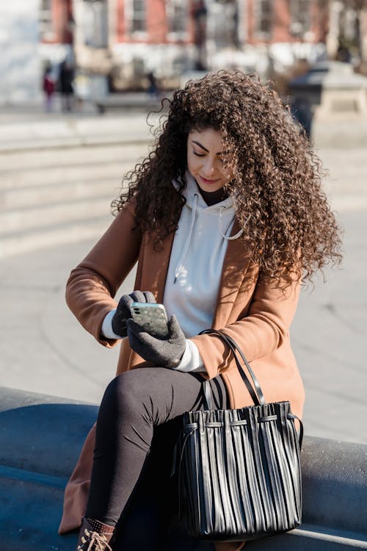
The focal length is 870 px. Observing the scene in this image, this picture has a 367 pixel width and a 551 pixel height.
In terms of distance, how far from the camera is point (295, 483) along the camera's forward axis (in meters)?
2.49

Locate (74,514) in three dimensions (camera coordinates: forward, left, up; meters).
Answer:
(2.68, 0.34, -0.74)

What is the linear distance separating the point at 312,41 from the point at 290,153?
44.6 metres

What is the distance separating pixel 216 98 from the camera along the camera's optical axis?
2807mm

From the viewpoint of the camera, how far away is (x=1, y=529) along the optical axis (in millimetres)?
2898

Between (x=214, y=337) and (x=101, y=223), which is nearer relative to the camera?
(x=214, y=337)

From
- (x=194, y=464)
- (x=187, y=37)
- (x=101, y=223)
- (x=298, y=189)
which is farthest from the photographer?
(x=187, y=37)

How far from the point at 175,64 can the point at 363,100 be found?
30.7 m

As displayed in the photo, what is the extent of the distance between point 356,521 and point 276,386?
475 millimetres

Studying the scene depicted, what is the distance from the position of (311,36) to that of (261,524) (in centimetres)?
4527

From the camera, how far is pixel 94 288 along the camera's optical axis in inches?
117

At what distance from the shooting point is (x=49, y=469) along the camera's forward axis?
121 inches

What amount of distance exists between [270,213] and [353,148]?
395 inches

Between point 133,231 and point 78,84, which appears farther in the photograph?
point 78,84

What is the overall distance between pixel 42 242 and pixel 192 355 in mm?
6365

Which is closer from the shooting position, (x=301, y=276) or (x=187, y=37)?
(x=301, y=276)

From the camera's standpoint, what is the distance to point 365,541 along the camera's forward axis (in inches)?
102

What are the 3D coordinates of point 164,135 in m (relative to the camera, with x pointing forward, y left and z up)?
(3.02, 0.07, 0.49)

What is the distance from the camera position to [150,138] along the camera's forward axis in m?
11.4

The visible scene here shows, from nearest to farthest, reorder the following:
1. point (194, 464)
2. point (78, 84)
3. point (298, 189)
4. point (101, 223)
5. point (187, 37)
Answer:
point (194, 464), point (298, 189), point (101, 223), point (78, 84), point (187, 37)

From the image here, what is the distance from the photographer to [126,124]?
1139 centimetres

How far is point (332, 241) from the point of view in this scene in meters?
2.98

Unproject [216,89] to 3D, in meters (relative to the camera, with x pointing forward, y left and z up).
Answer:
(2.82, -0.11, 0.61)
